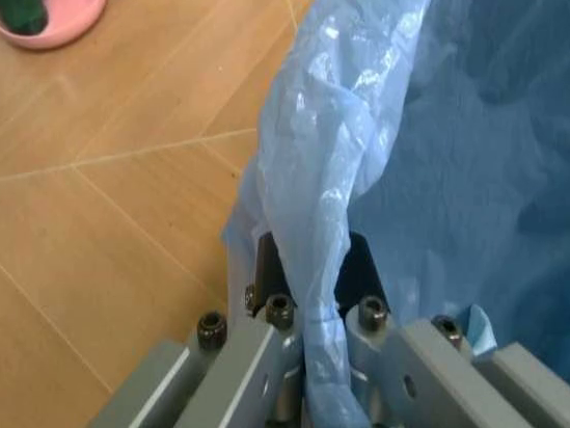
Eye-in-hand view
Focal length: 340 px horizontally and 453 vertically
Pick the nearer of the surface at x=80, y=149 and the surface at x=475, y=140. Answer in a sentence.
Answer: The closer one is the surface at x=475, y=140.
Taking depth into account, what's the distance between the crinkly light-blue bag at pixel x=448, y=160 and the surface at x=550, y=21? Measure in inches. Roughly is fine. Tell me briefly.
Answer: Close to 3 inches.
Tell me the distance from the viewpoint to the crinkly light-blue bag at pixel x=448, y=160. Measure in inches. Roughly is fine. Answer in a sentence.
Answer: I'd estimate 8 inches.
I'd like the distance from the camera to the surface at x=32, y=157. Measure in inches. Roughly is fine. Answer in a sentence.
Answer: I'd estimate 20 inches.
What's the depth to the surface at x=477, y=29? Measure in inches. Roughly is fine. Tell me briefly.
Answer: 7 inches from the camera.
What's the spatial distance between the surface at x=80, y=149 and the surface at x=477, y=29? Measure in inches. Roughly is fine. Tell me briefly.
Answer: Somewhere around 21 inches.
Where along the depth axis is the surface at x=455, y=180, counting from the camera? Measure in inches. Roughly is fine. Answer in a sentence.
Answer: It's about 8 inches away.
